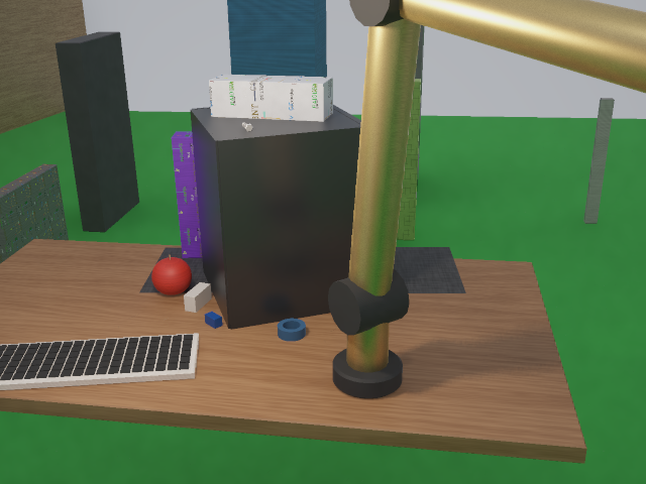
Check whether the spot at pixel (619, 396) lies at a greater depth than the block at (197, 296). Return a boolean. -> True
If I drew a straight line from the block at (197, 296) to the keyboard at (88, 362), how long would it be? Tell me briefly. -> Looks like 0.8 ft.
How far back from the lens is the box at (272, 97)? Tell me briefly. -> The camera is 4.3 ft from the box at (272, 97).
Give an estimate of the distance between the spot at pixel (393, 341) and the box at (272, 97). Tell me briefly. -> Approximately 1.6 ft.
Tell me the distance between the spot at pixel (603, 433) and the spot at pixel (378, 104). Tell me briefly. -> 4.9 ft or so.
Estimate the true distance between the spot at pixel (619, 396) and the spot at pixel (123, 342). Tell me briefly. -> It comes to 5.2 ft.
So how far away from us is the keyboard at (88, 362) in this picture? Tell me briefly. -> I'd estimate 3.9 ft.
